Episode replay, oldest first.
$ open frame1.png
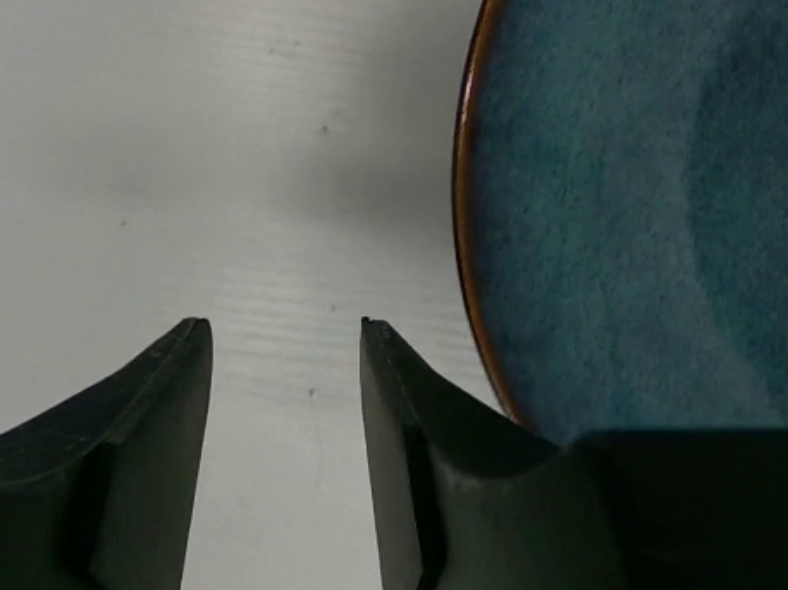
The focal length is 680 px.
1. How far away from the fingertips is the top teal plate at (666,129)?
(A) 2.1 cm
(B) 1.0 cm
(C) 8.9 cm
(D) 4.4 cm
C
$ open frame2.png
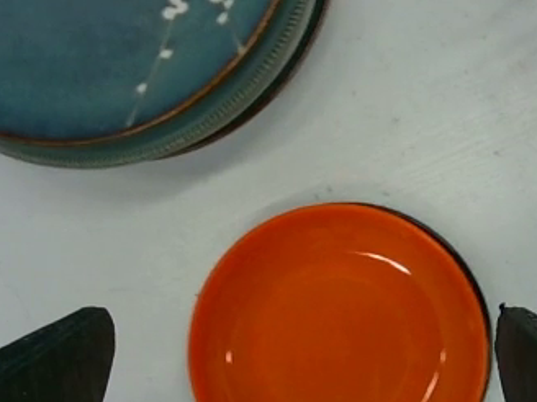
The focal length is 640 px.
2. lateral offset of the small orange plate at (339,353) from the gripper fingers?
Right by 1.3 cm
